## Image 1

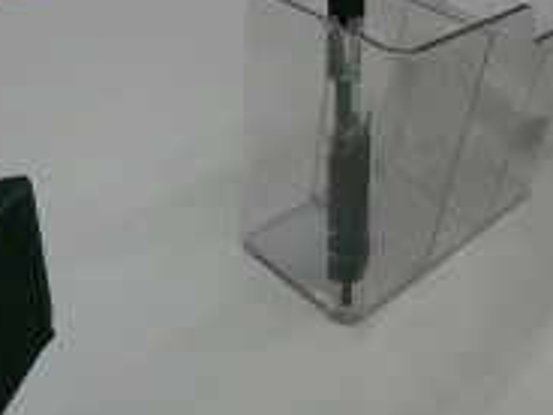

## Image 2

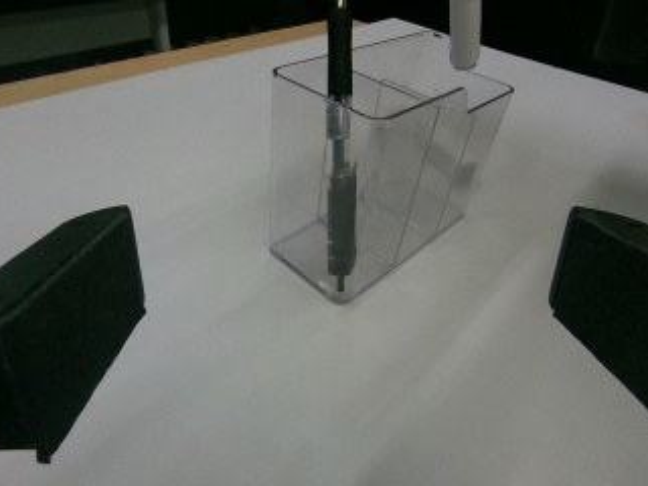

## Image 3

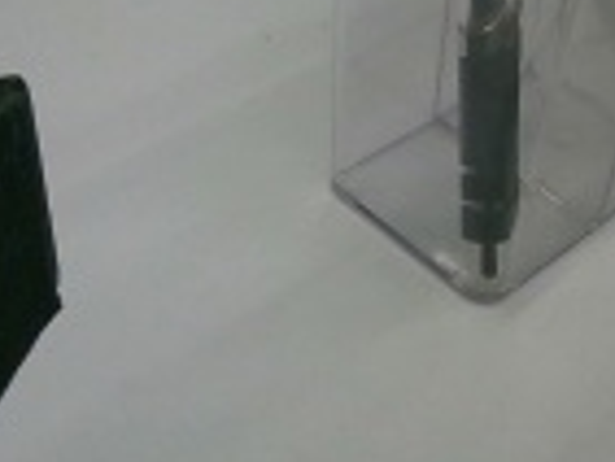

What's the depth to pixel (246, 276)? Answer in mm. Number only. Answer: 228
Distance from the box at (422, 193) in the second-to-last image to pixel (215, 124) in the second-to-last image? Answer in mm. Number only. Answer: 213
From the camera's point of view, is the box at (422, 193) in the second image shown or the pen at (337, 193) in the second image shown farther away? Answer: box
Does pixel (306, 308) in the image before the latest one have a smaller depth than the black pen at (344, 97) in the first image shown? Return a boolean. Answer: False
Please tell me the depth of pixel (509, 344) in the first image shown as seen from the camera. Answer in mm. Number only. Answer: 219
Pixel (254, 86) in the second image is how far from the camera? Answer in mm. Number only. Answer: 428
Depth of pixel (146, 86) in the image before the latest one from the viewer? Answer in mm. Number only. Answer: 408
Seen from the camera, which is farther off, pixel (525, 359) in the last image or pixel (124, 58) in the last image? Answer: pixel (124, 58) in the last image
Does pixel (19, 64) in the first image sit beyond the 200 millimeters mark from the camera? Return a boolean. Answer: True
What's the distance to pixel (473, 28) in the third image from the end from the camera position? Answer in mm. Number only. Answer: 174
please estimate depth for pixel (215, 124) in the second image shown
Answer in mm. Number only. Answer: 362
